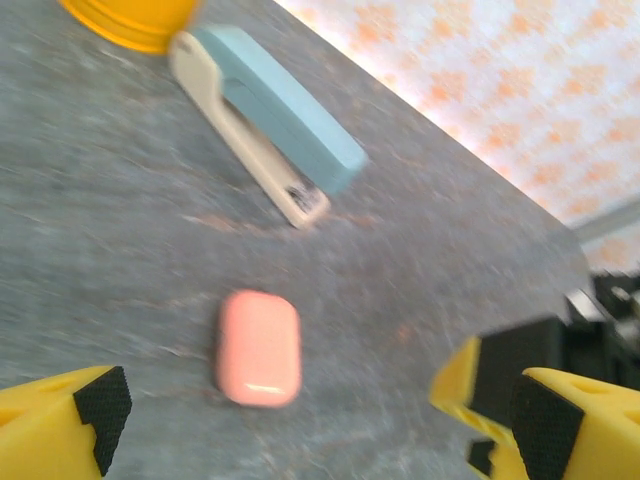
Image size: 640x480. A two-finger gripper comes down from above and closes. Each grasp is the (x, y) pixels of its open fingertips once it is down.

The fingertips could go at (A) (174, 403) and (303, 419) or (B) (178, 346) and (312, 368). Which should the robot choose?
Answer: B

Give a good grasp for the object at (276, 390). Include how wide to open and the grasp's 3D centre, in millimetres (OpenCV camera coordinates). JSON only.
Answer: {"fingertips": [[195, 342], [300, 356]], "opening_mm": 65, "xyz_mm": [-35, 60, 216]}

